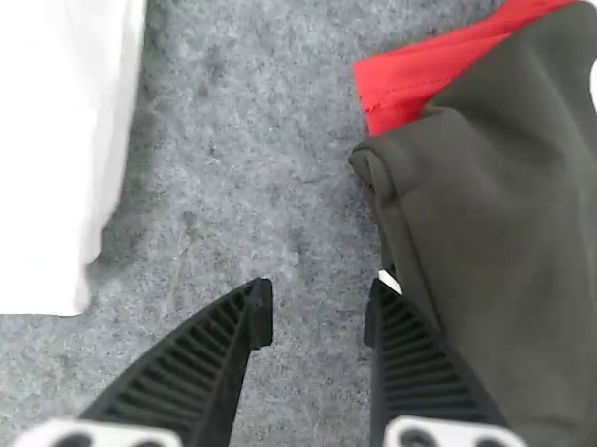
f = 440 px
Is the black shirt at (510, 180) set back farther from the camera than the spot at pixel (64, 230)? True or false? False
the spot at pixel (243, 311) or the spot at pixel (98, 374) nearer to camera The spot at pixel (243, 311)
I'd like the distance from the camera to the spot at pixel (62, 272). Measure in centimetres. 18.6 cm
